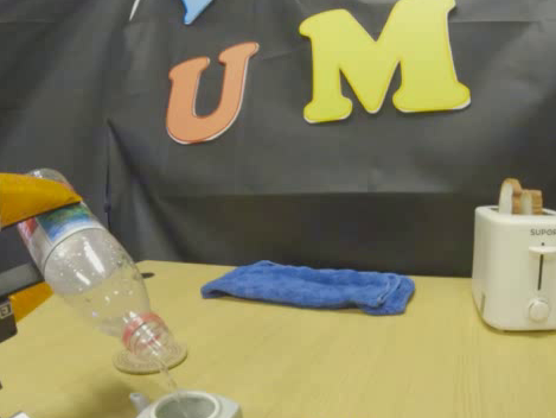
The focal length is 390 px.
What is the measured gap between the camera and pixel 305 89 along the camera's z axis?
34.69 inches

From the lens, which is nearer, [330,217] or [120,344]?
[120,344]

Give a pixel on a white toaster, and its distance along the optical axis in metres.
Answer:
(528, 268), 0.407 metres

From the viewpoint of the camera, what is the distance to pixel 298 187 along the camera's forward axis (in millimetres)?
890

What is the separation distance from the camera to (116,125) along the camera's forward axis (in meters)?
1.30

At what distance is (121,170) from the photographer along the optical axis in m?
1.29

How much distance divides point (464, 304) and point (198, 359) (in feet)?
1.38

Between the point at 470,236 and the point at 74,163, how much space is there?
1275mm

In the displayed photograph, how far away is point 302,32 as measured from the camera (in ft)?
2.85

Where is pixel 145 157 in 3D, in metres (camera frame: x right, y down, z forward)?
(-0.424, -0.202, 1.202)

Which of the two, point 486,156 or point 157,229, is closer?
point 486,156

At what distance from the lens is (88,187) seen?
1.32m

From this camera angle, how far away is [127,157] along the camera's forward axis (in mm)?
1267

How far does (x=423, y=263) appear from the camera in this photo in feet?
2.45

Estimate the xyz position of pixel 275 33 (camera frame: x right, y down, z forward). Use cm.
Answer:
(-2.2, -53.1, 94.6)

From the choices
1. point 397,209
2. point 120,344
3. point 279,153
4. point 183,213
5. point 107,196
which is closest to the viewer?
point 120,344

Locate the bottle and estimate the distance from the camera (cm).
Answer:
[96,280], 23.2 cm

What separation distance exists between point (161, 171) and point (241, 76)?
1.302ft

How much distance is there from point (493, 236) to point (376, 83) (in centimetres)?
47.5
